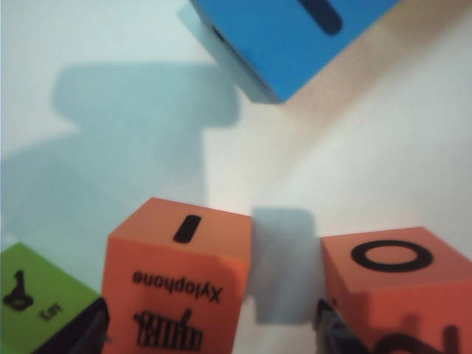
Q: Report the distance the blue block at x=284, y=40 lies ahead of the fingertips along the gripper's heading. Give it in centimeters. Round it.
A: Roughly 5 centimeters ahead of the tips.
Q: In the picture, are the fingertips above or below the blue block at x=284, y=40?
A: In the picture, the fingertips are below the blue block at x=284, y=40.
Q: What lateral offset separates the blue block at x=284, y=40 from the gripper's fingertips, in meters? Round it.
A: For the blue block at x=284, y=40: 0.02 meters right.
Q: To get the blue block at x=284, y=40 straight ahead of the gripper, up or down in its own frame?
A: It's up.
